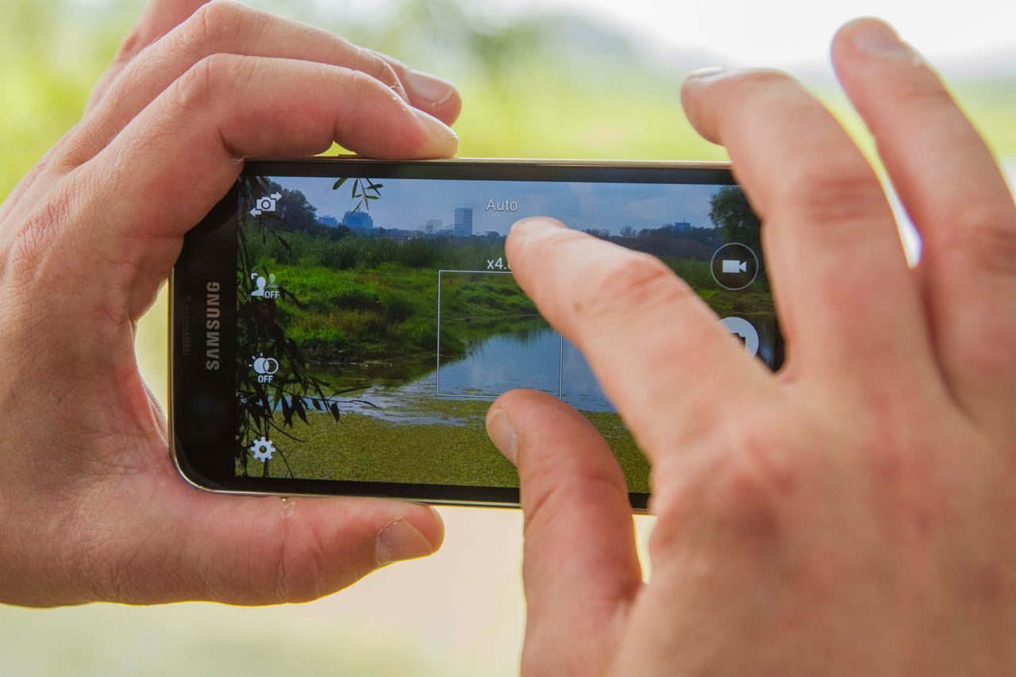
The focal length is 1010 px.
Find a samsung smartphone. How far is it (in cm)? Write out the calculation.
Position in the image: (420, 316)
Opposite edges: (176, 377), (755, 235)
Size in the image = sqrt((755 - 176)**2 + (377 - 235)**2) = 596 px
Actual size ~ 12.4 cm
Distance from the camera = focal length * actual size / size in the image = 1010 * 12.4 / 596 = 21.0 cm
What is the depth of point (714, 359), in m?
0.134
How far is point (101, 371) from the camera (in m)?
0.202
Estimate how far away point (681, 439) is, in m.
0.133
